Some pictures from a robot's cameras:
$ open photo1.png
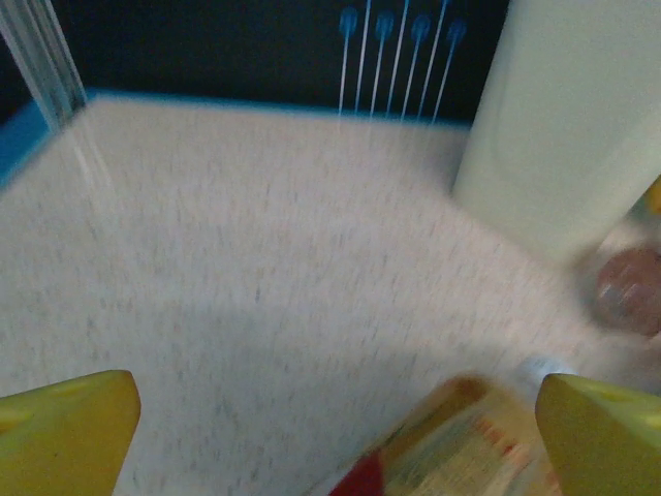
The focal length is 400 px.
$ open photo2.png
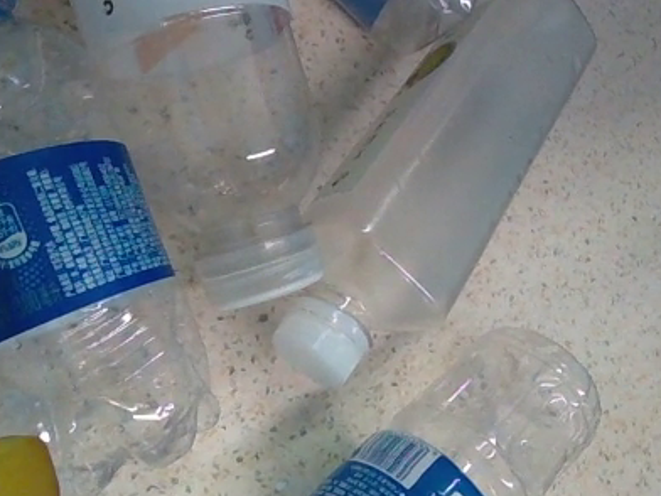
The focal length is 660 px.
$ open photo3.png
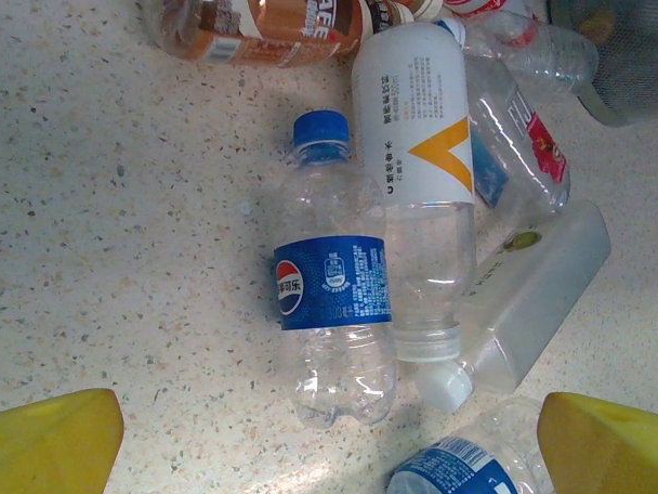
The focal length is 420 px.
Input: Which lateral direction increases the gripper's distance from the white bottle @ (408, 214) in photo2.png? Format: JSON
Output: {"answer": "left"}
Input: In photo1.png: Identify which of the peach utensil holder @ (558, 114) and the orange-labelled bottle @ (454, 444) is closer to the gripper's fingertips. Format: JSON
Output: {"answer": "orange-labelled bottle"}
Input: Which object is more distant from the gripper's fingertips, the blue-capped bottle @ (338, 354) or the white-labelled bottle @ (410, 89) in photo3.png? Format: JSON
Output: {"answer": "white-labelled bottle"}
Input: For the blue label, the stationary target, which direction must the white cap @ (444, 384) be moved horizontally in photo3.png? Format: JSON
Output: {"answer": "left"}
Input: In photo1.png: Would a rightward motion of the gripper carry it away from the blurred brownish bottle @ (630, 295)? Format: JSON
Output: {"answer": false}
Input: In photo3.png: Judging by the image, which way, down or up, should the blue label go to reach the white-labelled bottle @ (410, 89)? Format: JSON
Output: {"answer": "up"}
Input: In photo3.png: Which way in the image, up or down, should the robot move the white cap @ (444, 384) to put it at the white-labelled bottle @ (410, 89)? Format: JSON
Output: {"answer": "up"}
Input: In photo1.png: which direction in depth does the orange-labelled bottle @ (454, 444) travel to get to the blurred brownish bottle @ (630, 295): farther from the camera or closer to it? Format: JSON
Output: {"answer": "farther"}
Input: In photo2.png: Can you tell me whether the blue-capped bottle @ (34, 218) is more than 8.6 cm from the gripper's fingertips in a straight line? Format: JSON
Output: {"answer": true}
